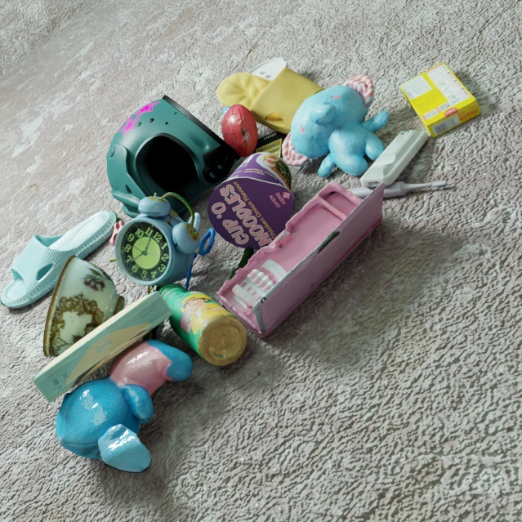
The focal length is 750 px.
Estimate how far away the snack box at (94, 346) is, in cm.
101.0
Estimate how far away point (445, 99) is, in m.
1.111
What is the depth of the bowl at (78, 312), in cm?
113.4
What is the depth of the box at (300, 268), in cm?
95.6
